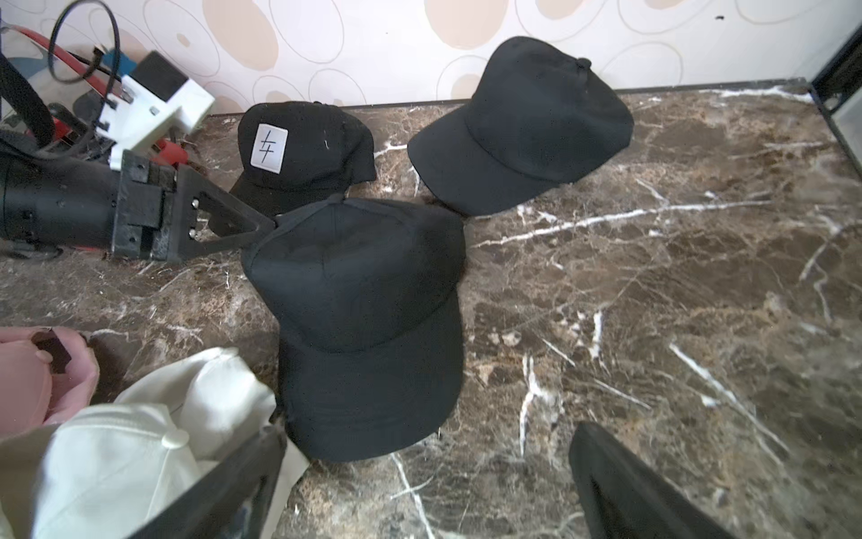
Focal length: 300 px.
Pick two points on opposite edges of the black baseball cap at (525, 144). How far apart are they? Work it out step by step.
Actual size ≈ 14.1 cm
Opposite edges: (477, 86), (558, 185)
Size in the image = sqrt((558 - 477)^2 + (185 - 86)^2) = 128 px
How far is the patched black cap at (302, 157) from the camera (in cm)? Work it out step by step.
Actual size ≈ 16.6 cm
Opposite edges: (242, 161), (372, 153)
Size in the image = sqrt((372 - 242)^2 + (161 - 153)^2) = 130 px
Distance from the camera = focal length * actual size / size in the image = 300 * 16.6 / 130 = 38.3 cm
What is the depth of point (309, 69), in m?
0.480
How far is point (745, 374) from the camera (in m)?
0.225
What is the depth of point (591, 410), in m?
0.232
